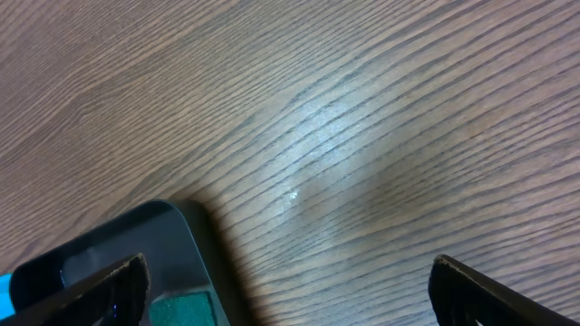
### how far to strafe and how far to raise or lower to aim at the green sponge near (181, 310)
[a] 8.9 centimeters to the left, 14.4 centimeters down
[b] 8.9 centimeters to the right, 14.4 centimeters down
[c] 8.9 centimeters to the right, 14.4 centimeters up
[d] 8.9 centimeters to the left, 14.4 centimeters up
a

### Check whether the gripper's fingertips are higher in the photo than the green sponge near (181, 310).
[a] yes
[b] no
a

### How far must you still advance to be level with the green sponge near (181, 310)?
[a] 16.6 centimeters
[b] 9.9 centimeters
b

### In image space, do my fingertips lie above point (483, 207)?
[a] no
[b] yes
a

